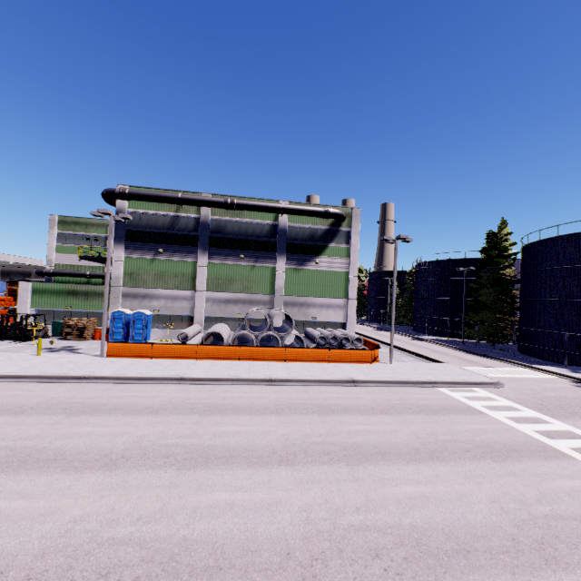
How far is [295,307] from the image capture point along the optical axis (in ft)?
101

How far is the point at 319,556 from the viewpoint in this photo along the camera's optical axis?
5.68 m

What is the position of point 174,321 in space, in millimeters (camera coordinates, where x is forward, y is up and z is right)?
(29375, -3167, -11704)

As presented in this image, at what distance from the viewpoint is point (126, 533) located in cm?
599

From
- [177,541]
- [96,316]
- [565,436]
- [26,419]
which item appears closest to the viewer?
[177,541]

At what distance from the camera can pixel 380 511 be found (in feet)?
23.0

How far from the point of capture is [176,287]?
2933 centimetres

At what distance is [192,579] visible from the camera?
16.7 ft

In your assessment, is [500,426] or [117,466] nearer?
[117,466]

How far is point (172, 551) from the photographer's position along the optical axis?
5625 mm

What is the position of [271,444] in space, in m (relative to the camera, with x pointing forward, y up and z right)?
(9.91, -5.25, -0.63)

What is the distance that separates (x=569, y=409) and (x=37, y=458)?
22.7 m

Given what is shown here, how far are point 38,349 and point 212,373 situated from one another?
12.3 m

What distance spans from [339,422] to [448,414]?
18.3 ft

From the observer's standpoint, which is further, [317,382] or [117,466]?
[317,382]

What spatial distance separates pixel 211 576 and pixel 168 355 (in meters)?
16.7

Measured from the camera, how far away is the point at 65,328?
2591 cm

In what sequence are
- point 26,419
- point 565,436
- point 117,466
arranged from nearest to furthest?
point 117,466, point 26,419, point 565,436

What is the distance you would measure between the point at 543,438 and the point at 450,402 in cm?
400

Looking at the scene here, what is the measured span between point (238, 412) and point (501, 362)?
86.9 ft

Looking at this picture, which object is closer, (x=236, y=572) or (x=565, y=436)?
(x=236, y=572)

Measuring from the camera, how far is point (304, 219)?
31.2 metres

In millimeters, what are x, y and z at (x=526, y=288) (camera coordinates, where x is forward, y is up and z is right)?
(32219, 252, 26127)
